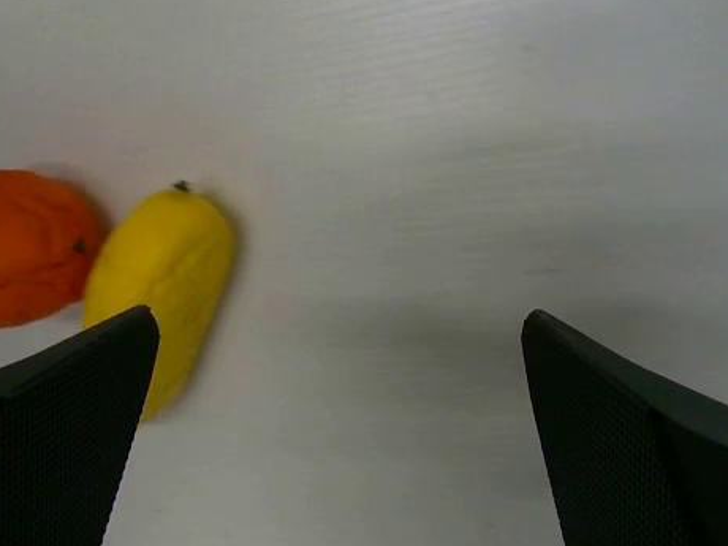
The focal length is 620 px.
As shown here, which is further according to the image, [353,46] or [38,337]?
[38,337]

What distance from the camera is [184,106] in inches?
9.81

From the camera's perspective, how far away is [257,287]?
10.48 inches

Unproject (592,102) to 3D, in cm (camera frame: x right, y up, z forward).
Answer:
(7.8, 5.9, 20.9)

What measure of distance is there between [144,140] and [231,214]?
4.9 centimetres

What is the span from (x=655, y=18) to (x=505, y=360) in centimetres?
13.3

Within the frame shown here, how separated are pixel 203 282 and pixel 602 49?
0.551ft

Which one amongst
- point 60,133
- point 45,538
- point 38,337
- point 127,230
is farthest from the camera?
point 38,337

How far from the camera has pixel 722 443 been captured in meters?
0.072

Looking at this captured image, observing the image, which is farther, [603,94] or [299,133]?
[299,133]

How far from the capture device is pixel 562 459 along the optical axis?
0.121 metres

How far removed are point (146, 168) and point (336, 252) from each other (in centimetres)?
9.0

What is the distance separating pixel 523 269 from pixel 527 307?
1.5 cm

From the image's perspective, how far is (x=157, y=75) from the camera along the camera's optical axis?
248mm

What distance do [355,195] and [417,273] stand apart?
1.53 inches

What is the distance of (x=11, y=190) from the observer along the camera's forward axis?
0.785ft

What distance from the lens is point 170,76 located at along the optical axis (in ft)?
0.811

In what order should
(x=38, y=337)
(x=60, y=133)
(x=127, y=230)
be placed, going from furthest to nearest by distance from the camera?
(x=38, y=337)
(x=60, y=133)
(x=127, y=230)

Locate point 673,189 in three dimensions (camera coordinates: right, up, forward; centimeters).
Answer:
(10.7, 2.9, 21.1)

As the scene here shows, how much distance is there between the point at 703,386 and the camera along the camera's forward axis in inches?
9.03

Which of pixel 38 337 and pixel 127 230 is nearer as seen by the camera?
pixel 127 230

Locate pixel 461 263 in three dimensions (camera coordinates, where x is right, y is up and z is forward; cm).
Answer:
(3.8, 0.4, 23.9)

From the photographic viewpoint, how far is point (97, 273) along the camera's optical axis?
0.788 ft
